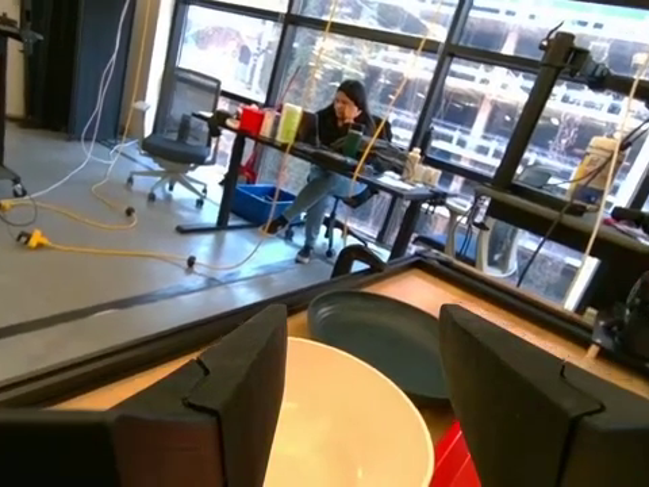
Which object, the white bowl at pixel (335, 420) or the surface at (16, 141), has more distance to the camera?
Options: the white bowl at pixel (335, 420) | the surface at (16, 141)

the surface at (16, 141)

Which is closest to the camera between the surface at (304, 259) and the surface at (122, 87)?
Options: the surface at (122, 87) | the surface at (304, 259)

the surface at (304, 259)

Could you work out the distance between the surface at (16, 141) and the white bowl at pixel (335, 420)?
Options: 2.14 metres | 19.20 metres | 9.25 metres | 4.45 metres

4.45 metres

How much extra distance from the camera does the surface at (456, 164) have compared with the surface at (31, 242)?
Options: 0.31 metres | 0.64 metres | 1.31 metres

1.31 metres

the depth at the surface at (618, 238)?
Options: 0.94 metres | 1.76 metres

0.94 metres

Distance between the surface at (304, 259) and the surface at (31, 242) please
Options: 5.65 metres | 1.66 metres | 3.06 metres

1.66 metres

